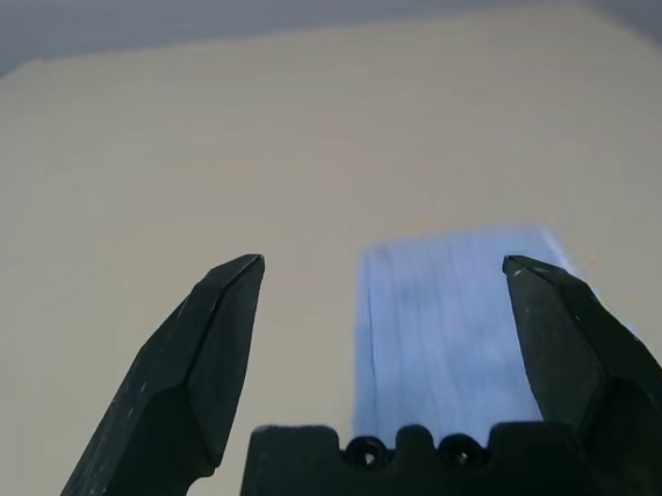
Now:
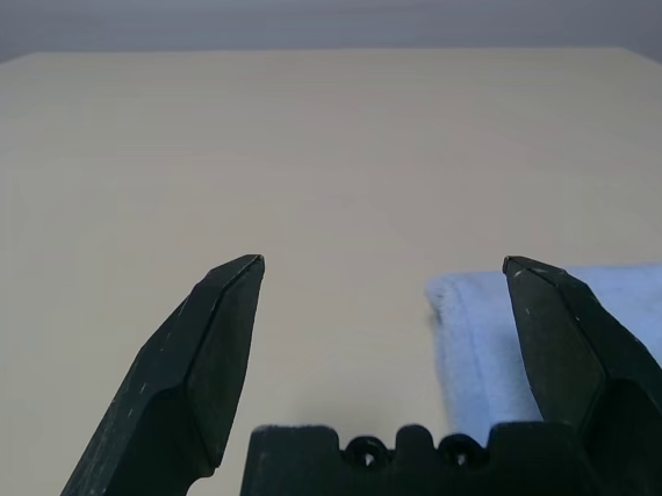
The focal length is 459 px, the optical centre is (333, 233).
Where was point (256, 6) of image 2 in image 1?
[239, 2]
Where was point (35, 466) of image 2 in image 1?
hidden
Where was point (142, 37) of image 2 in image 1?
[138, 41]
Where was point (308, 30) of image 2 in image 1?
[290, 20]
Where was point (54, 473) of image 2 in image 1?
hidden
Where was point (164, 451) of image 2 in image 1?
on the gripper
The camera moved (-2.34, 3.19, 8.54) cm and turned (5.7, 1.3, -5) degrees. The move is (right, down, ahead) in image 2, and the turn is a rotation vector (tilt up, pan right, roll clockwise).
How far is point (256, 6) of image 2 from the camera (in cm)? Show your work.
Match in image 1: (239, 2)
Lens distortion: small
Corrected for the turn = (239, 2) rotated by (-5.7, -1.3, 5) degrees = (250, 48)
Disparity in y = 48 - 6 = 42 px
Pixels from centre = 48 - 233 = -185 px
Depth = (focal length * move down - pixels from centre * move ahead) / disparity = (459 * 3.19 - (-185) * 8.54) / 42 = (1464.21 - (-1579.9)) / 42 = 3044.11 / 42 = 72.5 cm
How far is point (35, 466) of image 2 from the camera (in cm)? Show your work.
Match in image 1: hidden, so can't triangulate
Depth by eye: about 18.3 cm
